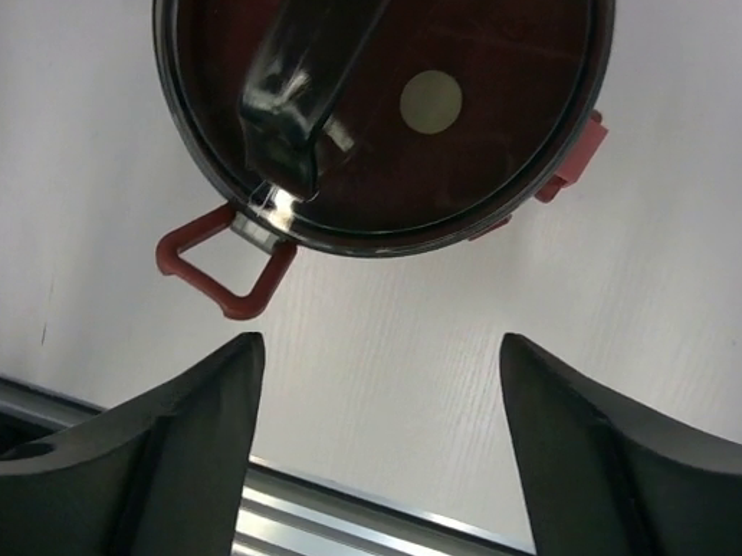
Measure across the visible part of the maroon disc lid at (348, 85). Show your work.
Real size: about 13.2 cm
Opposite edges: (170, 85), (597, 85)
Size in pixels = 597 - 170 = 427 px
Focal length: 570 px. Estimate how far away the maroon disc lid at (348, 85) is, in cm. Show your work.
Distance from the camera = focal length * real size / size in pixels = 570 * 13.2 / 427 = 17.6 cm
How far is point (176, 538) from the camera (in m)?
0.09
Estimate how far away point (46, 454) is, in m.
0.07
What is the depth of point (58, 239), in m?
0.41
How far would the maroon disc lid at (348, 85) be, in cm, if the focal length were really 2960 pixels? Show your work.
Distance from the camera = focal length * real size / size in pixels = 2960 * 13.2 / 427 = 91.5 cm
